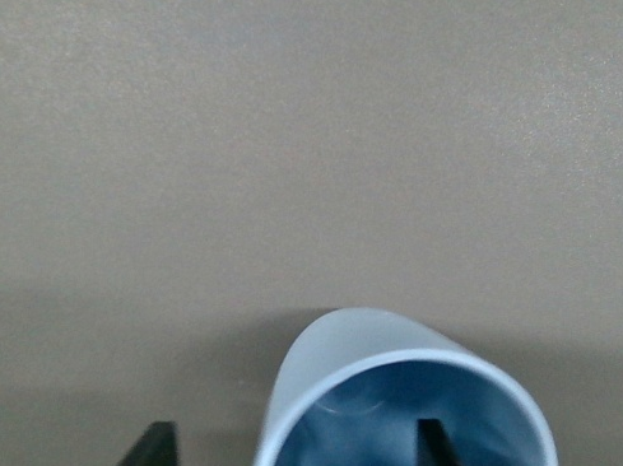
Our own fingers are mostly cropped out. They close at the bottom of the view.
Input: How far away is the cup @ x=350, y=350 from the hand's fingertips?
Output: About 45 mm straight-line.
